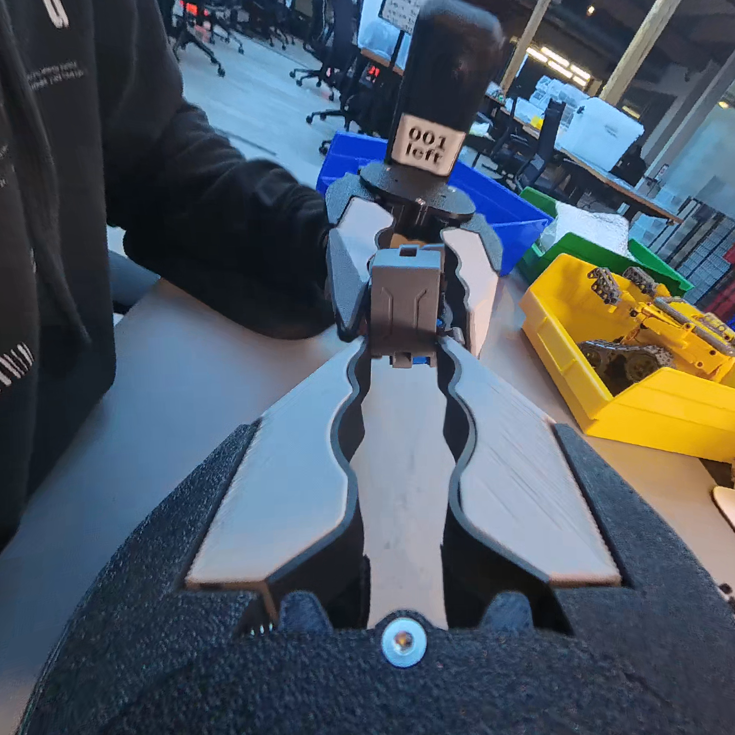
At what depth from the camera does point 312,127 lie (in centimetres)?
361.7

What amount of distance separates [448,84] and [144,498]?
0.864 feet

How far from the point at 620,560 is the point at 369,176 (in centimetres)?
23.4

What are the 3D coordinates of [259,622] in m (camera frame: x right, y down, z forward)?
(-0.015, 0.038, 0.061)

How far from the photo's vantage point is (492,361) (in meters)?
0.43

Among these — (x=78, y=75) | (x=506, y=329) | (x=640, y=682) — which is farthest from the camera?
(x=506, y=329)

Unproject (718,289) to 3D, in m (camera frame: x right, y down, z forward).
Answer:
(3.972, -0.873, 4.150)

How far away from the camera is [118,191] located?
1.072 ft

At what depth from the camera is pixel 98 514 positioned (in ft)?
0.65

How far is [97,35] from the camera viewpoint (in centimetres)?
26.0

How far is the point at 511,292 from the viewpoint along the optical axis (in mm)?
603

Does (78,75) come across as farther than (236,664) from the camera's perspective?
Yes

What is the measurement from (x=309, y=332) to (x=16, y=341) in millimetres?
201

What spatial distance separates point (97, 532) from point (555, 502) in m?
0.20

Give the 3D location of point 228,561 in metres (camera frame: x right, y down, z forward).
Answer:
(-0.022, 0.031, 0.067)

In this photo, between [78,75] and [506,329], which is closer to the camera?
[78,75]

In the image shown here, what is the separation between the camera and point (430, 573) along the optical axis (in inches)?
8.79

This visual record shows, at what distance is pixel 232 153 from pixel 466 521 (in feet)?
1.19

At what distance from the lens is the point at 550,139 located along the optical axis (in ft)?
10.04

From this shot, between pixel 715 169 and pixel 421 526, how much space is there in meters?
6.35

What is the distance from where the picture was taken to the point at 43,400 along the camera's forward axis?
19.6cm

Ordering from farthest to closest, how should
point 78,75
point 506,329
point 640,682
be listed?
point 506,329
point 78,75
point 640,682
